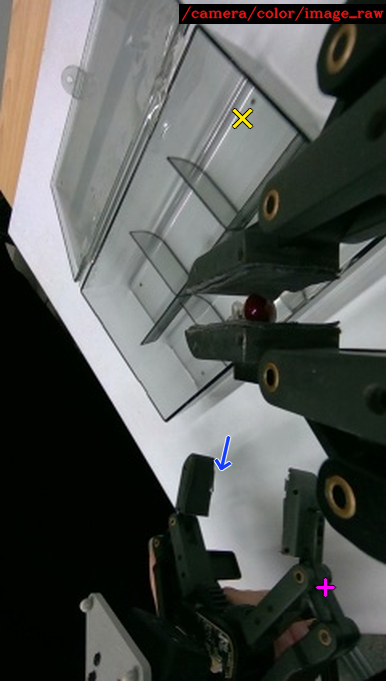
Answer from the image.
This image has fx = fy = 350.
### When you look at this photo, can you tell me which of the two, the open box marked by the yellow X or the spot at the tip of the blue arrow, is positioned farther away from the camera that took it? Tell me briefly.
The more distant is the spot at the tip of the blue arrow.

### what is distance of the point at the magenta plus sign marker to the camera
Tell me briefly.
The point at the magenta plus sign marker sits about 158 mm away.

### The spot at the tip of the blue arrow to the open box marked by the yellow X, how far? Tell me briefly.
That's roughly 248 mm.

